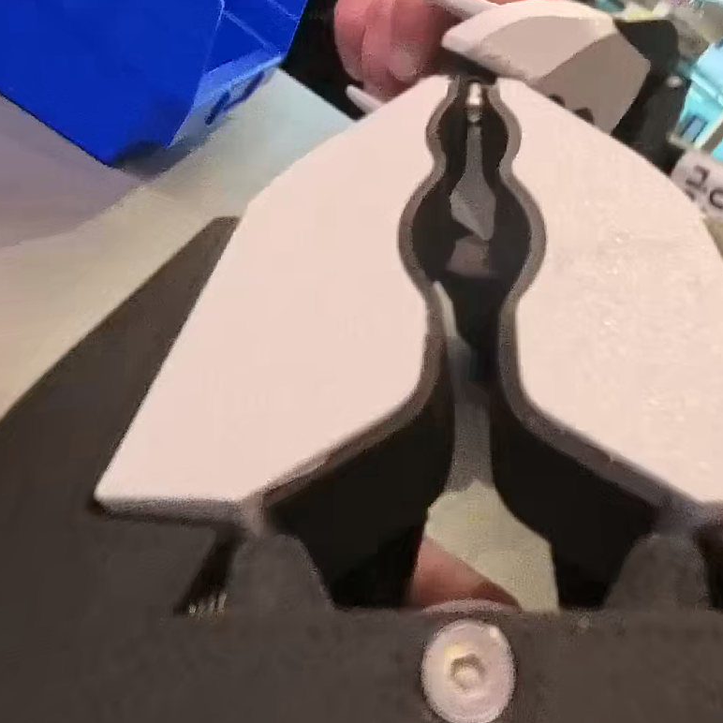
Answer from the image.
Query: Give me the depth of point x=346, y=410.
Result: 0.075 metres
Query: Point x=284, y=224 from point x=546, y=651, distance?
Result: 0.056 metres
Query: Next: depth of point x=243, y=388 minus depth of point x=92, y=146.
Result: -0.286 metres
